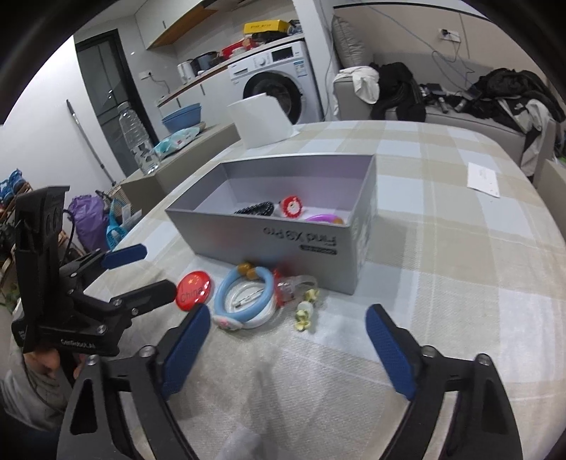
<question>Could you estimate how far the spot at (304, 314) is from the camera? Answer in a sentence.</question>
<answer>In camera coordinates, the spot at (304, 314) has a depth of 13.8 centimetres.</answer>
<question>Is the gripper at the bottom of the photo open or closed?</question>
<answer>The gripper is open, with its two jaws spread apart.</answer>
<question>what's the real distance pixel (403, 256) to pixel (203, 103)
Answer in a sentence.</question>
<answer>The Euclidean distance from pixel (403, 256) to pixel (203, 103) measures 204.8 centimetres.</answer>
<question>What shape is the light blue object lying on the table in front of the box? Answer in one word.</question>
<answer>Ring</answer>
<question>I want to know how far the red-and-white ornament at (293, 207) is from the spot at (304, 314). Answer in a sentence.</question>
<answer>The actual distance between the red-and-white ornament at (293, 207) and the spot at (304, 314) is close to 12.1 centimetres.</answer>
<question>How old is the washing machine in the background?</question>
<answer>I can't tell the washing machine's age from this photo.</answer>
